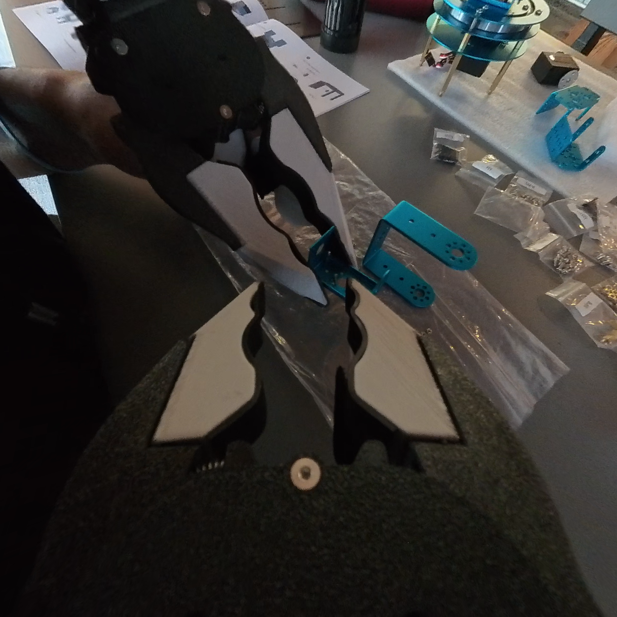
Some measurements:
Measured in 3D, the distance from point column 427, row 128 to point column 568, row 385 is 12 inches.
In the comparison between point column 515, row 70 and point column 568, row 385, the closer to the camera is point column 568, row 385.
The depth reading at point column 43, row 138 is 7 inches.
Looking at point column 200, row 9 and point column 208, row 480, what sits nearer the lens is point column 208, row 480.
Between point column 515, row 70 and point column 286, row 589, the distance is 23 inches.
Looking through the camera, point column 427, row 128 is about 12 inches away.
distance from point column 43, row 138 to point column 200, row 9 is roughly 6 inches
